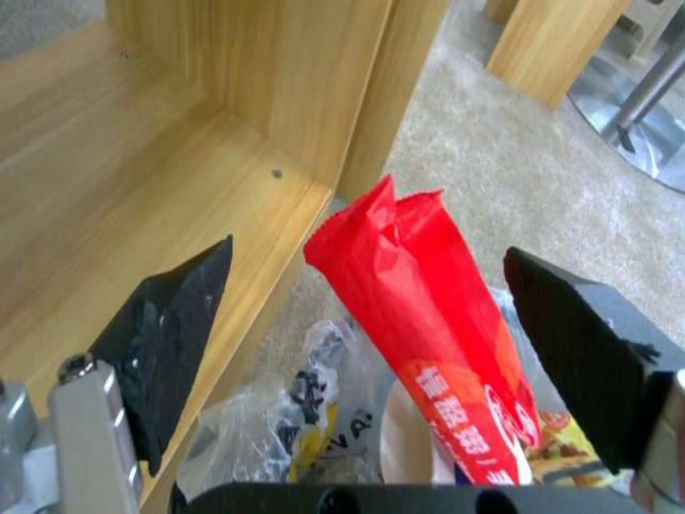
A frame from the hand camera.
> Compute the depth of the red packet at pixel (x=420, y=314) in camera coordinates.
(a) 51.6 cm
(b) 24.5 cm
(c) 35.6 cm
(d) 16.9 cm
d
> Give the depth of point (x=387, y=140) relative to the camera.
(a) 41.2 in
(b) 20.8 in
b
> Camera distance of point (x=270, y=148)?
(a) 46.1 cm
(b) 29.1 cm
a
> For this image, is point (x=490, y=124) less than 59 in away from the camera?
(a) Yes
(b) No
a
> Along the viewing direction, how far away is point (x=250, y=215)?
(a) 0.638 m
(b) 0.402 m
b
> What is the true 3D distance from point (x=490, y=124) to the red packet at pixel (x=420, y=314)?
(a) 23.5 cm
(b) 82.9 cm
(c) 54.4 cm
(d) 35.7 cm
b
